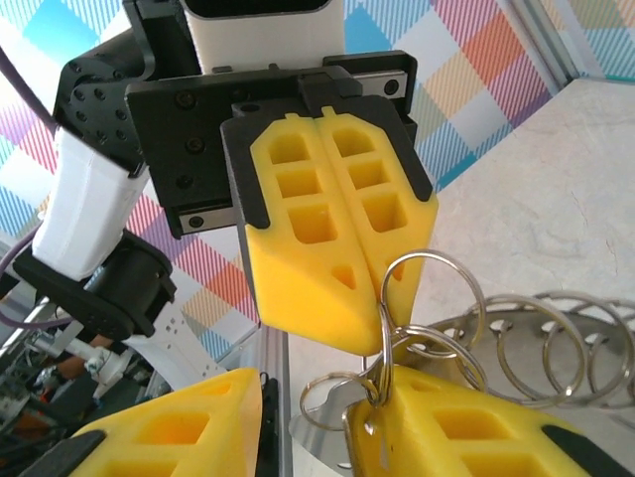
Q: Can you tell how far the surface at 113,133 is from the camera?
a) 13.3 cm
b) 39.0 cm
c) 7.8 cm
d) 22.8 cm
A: d
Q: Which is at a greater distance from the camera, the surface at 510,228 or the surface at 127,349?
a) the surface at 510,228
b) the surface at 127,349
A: b
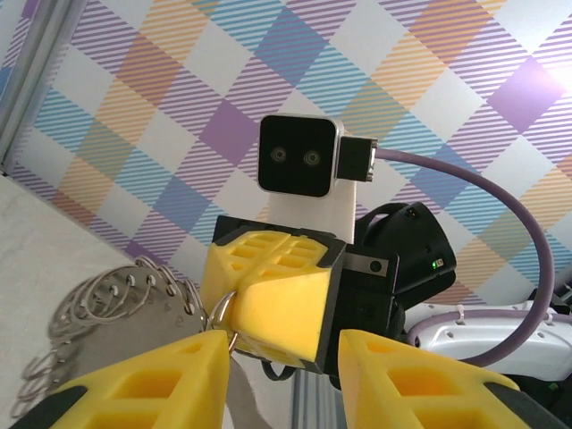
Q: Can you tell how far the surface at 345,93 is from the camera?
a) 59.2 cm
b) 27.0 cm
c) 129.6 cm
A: a
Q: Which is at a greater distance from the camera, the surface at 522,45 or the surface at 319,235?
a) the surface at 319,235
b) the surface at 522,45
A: b
